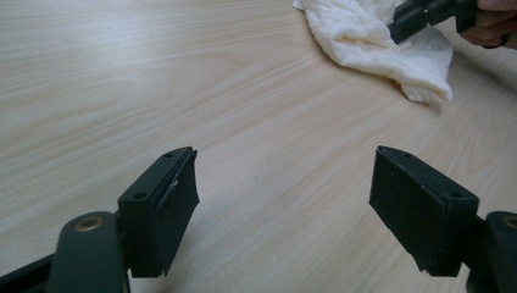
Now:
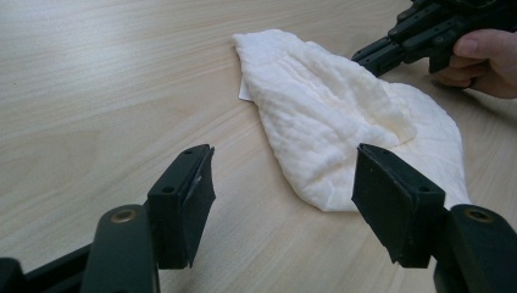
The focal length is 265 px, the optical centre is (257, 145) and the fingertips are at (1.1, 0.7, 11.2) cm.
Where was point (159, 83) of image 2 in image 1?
[214, 41]
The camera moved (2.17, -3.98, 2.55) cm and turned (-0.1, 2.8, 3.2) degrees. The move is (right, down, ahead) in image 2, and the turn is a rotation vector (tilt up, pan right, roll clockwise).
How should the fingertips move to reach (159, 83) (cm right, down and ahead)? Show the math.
Same point in image 1: (214, 41)
Lens distortion: small
Corrected for the turn = (214, 41) rotated by (0.1, -2.8, -3.2) degrees = (195, 42)
Shift in y = 42 - 83 = -41 px
Pixels from centre = 42 - 145 = -103 px
Depth = (focal length * move down - pixels from centre * move ahead) / shift = (265 * (-3.98) - (-103) * 2.55) / (-41) = (-1054.7 - (-262.65)) / (-41) = -792.05 / (-41) = 19.3 cm
Right of the camera = (x - centre x) * depth / focal length = (159 - 257) * 19.3 / 265 = -7.1 cm
Down from the camera = (y - centre y) * depth / focal length = (83 - 145) * 19.3 / 265 = -4.5 cm
From the fingertips = (right, down, depth) - fingertips = (-7.1, -4.5, 19.3) - (1.1, 0.7, 11.2) = (-8.2, -5.2, 8.1) cm
Between the fingers? no
